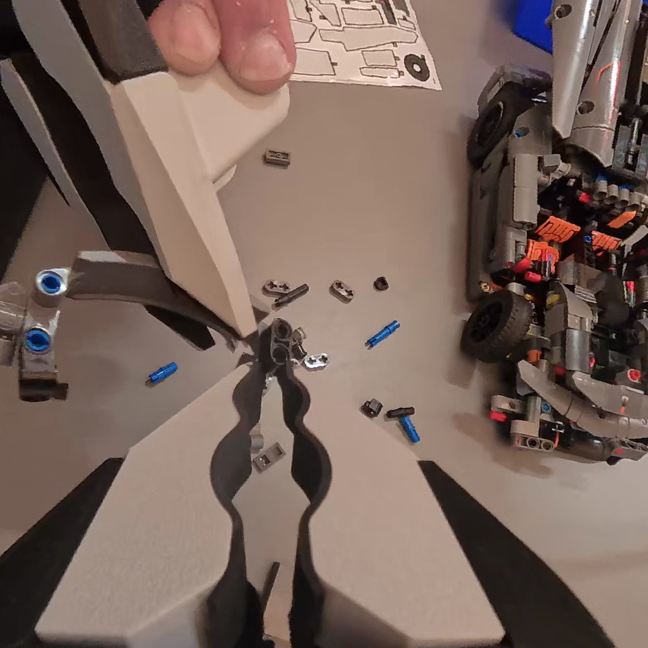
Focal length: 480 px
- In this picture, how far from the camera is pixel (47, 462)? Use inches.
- around 8.0 in
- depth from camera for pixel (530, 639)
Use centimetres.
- around 6.0 cm
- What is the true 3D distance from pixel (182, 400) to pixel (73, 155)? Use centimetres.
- around 12.8 cm
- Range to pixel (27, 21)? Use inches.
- around 4.7 in
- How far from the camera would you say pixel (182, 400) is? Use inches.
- around 9.4 in
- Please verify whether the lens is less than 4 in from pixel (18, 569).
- yep
